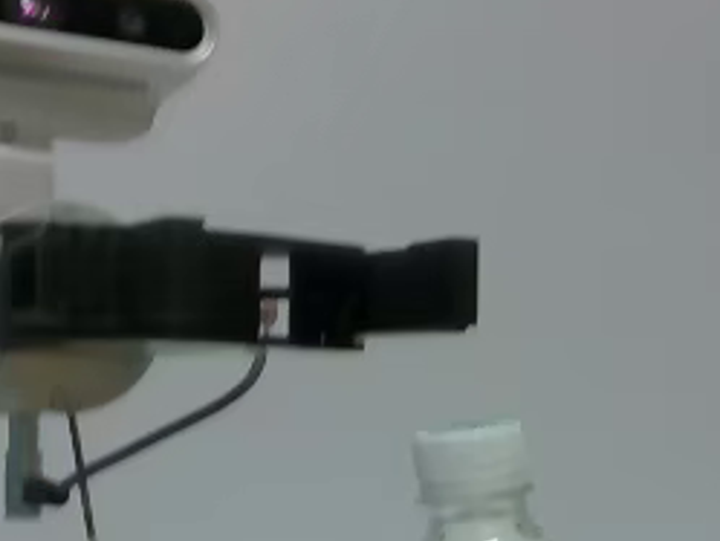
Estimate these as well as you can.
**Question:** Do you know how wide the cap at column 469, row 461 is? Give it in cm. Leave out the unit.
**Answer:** 2.0

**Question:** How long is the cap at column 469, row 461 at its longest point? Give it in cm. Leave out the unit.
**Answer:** 3.1

